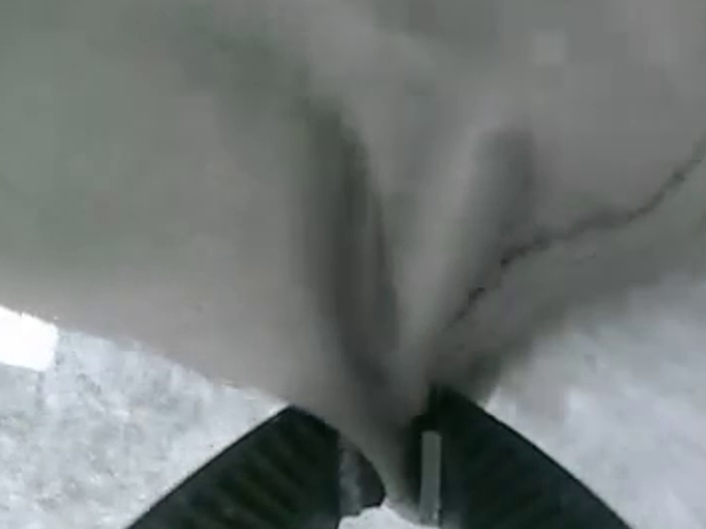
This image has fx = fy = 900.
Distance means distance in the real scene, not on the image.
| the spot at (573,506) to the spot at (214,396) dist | 7.1 centimeters |
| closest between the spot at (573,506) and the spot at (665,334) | the spot at (573,506) |
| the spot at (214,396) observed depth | 15.4 centimeters |
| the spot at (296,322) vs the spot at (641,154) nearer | the spot at (641,154) |
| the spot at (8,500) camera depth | 18.4 centimeters |
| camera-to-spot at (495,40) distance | 11.4 centimeters |
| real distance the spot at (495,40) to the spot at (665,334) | 4.9 centimeters |
